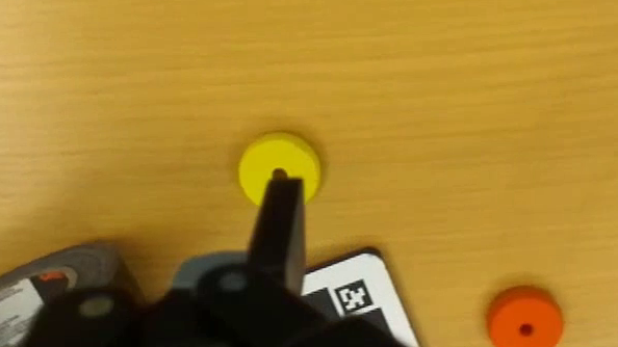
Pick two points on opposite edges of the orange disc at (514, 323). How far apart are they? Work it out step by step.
Physical size: about 3.6 cm
Edges: (487, 323), (563, 323)
Size in the image = 563 - 487 = 76 px
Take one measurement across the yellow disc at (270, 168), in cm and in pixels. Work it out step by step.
Physical size: about 3.7 cm
Edges: (239, 170), (320, 165)
Size in the image = sqrt((320 - 239)^2 + (170 - 165)^2) = 81 px
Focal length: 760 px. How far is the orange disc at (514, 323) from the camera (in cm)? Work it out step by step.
Depth = focal length * physical size / size in the image = 760 * 3.6 / 76 = 36.0 cm
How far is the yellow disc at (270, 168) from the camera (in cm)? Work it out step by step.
Depth = focal length * physical size / size in the image = 760 * 3.7 / 81 = 34.7 cm
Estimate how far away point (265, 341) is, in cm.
9.8
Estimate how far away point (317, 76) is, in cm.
34.2
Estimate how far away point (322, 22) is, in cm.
33.4
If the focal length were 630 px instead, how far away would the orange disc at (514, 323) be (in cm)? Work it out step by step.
Depth = focal length * physical size / size in the image = 630 * 3.6 / 76 = 29.8 cm
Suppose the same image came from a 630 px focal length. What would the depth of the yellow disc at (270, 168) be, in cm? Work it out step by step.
Depth = focal length * physical size / size in the image = 630 * 3.7 / 81 = 28.8 cm
